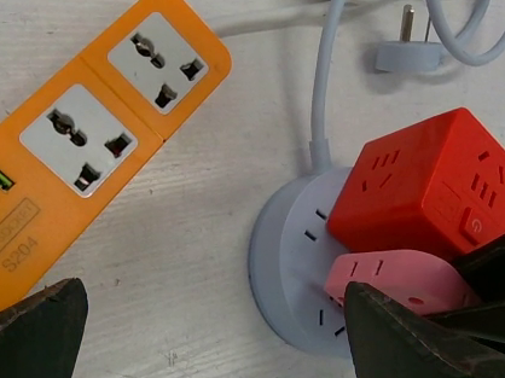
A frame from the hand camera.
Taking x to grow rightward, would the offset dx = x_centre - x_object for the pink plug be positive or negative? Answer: negative
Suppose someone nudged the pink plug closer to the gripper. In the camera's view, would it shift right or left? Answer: left
